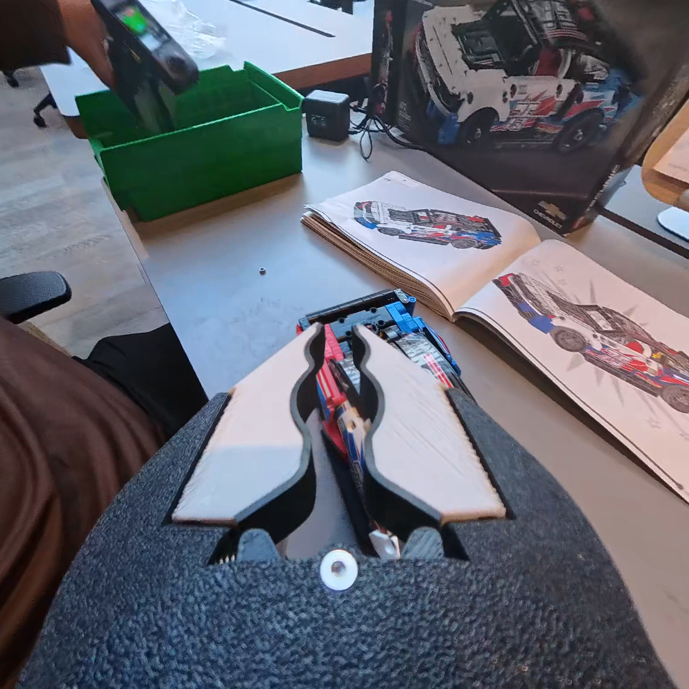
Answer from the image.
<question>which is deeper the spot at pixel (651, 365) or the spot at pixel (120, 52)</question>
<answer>the spot at pixel (120, 52)</answer>
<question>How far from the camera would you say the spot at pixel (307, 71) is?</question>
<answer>66.6 centimeters</answer>
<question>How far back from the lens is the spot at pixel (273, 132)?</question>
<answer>49.2 centimeters</answer>
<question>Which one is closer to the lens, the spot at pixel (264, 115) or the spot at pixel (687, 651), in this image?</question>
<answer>the spot at pixel (687, 651)</answer>
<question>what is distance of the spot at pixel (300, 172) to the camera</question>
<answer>56.7 centimeters</answer>
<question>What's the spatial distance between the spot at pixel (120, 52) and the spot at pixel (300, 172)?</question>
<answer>26.0 centimeters</answer>
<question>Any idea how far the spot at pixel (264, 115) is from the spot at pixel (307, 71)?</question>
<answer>29.4 centimeters</answer>
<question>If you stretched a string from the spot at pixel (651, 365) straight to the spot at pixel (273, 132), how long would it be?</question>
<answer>54.9 centimeters</answer>
